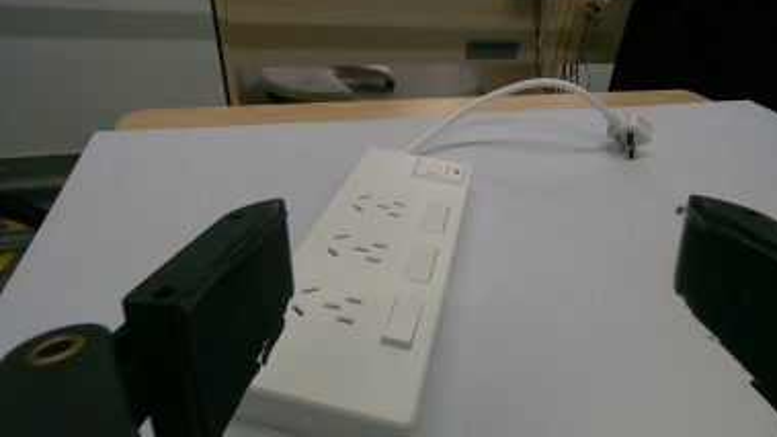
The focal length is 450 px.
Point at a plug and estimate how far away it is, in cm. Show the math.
Position in the image: (628, 130)
Endpoints: (615, 145), (641, 119)
Apparent size = sqrt((641 - 615)^2 + (145 - 119)^2) = 37 px
Actual size: about 3.4 cm
Distance from the camera = focal length * actual size / apparent size = 450 * 3.4 / 37 = 41.4 cm
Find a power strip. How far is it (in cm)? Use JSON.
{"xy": [339, 382], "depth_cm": 18.3}
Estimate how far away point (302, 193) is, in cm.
33.2
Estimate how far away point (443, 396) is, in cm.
21.0
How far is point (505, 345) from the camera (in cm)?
23.8
